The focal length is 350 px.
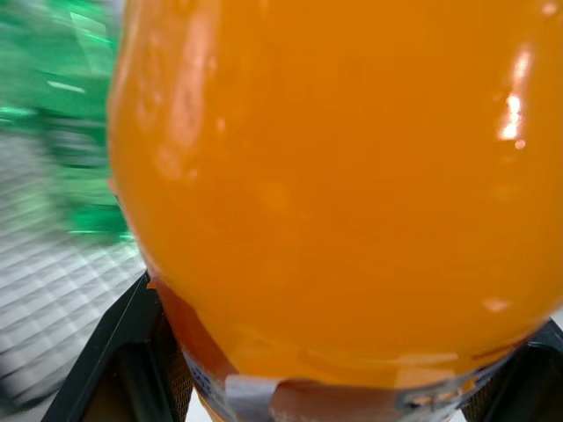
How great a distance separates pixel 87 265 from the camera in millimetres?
214

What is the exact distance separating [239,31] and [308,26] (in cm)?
1.0

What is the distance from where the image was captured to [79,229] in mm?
216

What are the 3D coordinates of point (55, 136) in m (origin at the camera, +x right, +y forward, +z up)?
(-0.107, 0.163, 0.036)

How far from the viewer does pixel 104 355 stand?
5.8cm

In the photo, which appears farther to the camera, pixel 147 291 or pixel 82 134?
pixel 82 134

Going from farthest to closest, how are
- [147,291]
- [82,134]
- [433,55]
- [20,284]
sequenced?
[20,284], [82,134], [147,291], [433,55]

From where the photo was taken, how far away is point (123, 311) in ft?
0.22

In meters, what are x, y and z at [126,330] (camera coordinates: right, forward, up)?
(-0.028, 0.062, -0.021)

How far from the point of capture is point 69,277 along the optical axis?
0.678 ft

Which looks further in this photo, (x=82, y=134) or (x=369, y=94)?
(x=82, y=134)

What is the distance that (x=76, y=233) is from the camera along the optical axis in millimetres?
218

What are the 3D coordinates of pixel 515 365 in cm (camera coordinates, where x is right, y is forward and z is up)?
(4.2, 6.2, -2.8)

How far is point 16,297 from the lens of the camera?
193 mm

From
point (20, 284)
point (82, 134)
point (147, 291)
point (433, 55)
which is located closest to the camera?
point (433, 55)

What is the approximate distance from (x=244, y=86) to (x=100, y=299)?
0.629 ft

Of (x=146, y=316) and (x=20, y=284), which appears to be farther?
(x=20, y=284)

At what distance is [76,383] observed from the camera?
5.6 centimetres

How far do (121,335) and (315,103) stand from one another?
0.05 metres

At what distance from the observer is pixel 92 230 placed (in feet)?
0.72

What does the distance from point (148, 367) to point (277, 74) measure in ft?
0.18

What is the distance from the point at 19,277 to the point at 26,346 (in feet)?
0.15
